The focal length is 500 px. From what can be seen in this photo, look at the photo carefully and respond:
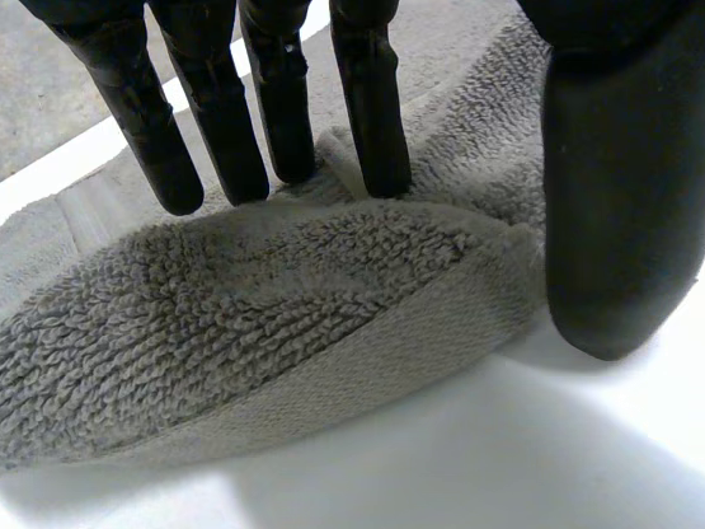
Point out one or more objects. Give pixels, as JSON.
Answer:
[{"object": "towel", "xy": [211, 324]}]

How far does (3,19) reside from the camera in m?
0.50

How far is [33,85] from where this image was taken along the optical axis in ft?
1.73

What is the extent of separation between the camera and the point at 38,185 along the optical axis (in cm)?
49.4

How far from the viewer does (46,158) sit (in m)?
0.54

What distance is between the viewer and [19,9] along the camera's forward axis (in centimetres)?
50.4
